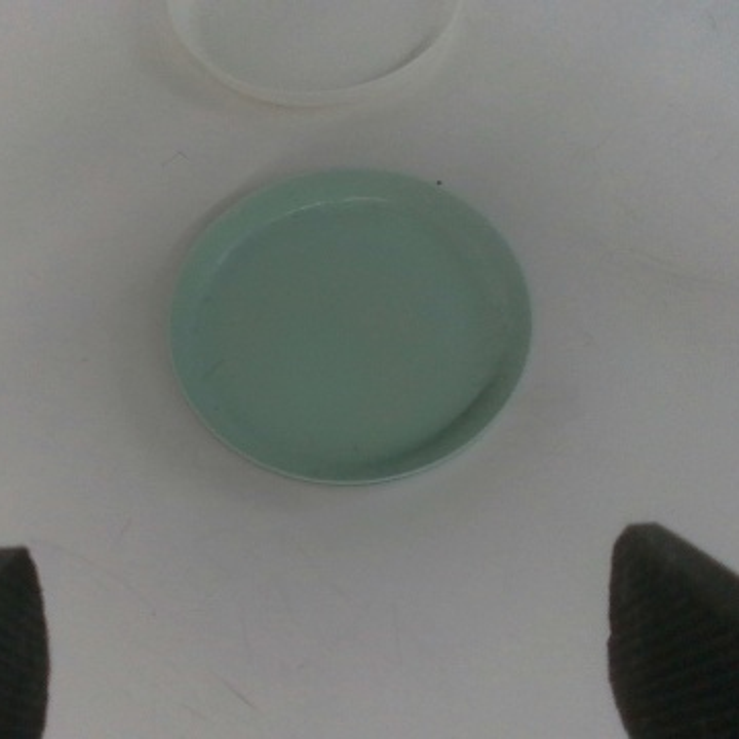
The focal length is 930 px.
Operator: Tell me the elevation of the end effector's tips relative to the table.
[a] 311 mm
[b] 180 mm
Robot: a
